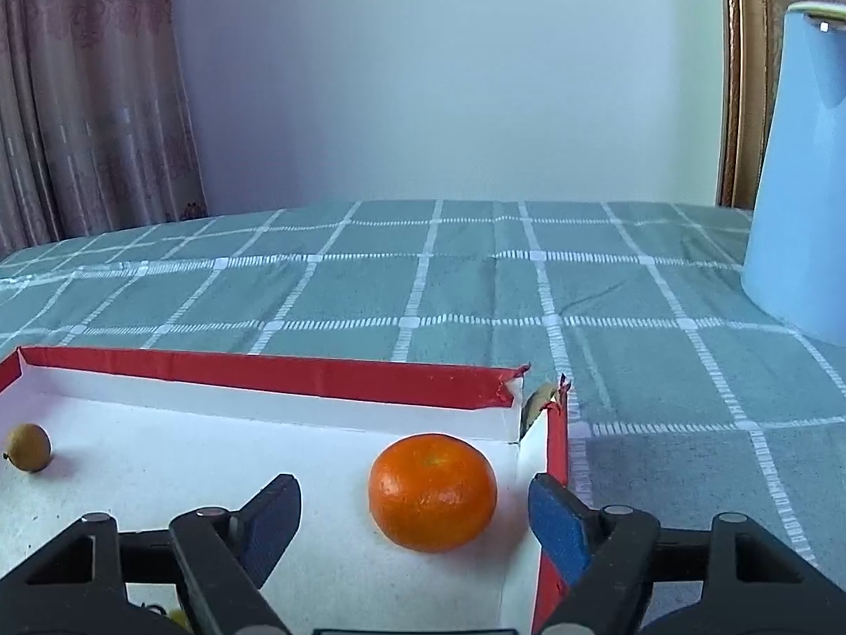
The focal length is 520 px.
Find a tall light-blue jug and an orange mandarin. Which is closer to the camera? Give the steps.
Tall light-blue jug: at (842, 172), depth ≈ 23.6 cm
Orange mandarin: at (433, 502), depth ≈ 16.5 cm
Comparison: 16.5 < 23.6
Answer: orange mandarin
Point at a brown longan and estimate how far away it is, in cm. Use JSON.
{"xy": [27, 446], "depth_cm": 21.0}
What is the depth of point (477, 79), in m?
0.909
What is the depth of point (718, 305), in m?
0.327
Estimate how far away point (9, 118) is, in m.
0.695
